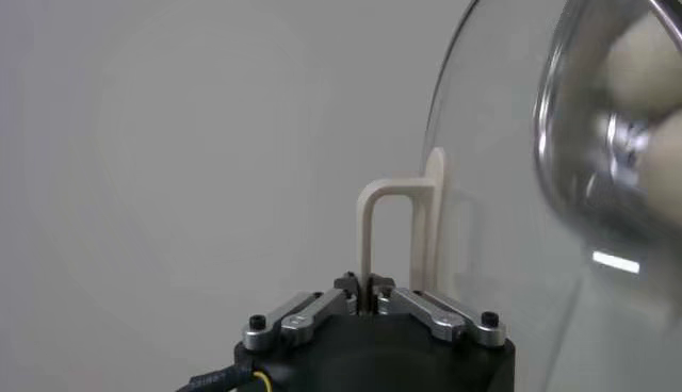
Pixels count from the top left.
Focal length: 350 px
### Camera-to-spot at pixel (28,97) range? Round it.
about 53 cm

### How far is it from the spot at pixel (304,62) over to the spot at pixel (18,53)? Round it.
about 43 cm

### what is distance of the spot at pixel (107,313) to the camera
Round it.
about 57 cm

